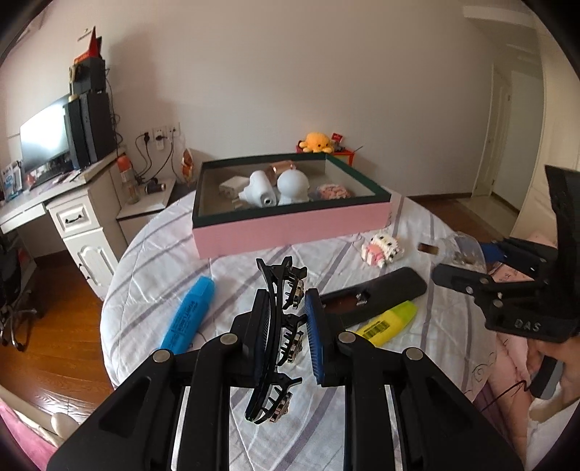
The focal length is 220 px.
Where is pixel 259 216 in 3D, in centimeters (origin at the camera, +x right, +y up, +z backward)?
(-2.9, 2.6, -25.9)

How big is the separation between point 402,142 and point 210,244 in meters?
1.904

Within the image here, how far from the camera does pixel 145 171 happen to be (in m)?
1.137

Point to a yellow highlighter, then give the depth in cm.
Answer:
(388, 322), 17.9 cm

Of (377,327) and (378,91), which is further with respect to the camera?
(378,91)

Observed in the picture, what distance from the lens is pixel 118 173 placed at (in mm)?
889

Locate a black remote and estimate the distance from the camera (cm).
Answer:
[377, 295], 21.0 cm

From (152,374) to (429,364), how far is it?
90 mm

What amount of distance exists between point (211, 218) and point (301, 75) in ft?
4.335

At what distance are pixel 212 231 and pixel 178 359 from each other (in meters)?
0.198

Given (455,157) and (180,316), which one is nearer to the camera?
(180,316)

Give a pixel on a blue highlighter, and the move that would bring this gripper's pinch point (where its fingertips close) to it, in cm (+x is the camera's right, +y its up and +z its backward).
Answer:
(188,315), offset (-8.9, -3.7, -5.5)

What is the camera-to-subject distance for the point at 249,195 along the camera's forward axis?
33.7 centimetres

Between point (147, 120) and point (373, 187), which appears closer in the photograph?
point (373, 187)

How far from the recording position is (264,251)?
28.3 centimetres

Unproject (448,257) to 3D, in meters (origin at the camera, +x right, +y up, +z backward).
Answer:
(0.151, -0.017, -0.164)

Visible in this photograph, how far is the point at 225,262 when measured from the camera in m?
0.263

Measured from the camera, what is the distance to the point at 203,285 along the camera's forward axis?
215 mm

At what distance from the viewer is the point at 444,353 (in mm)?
152

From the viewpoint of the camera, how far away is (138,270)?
0.240 metres
